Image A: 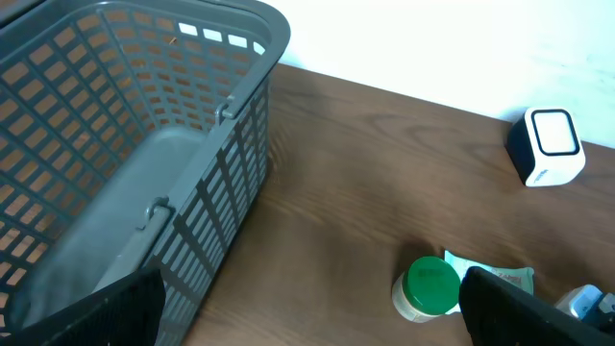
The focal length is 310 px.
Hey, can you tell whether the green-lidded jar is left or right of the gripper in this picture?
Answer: right
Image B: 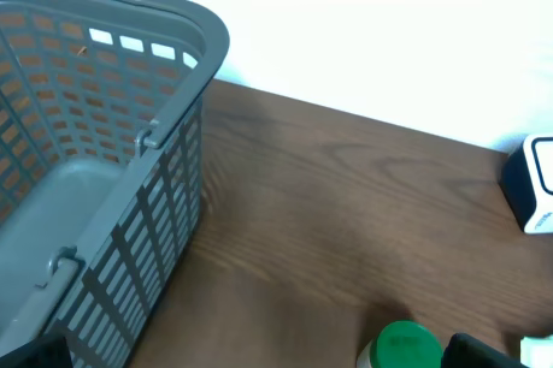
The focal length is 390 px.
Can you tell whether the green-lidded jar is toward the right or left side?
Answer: right
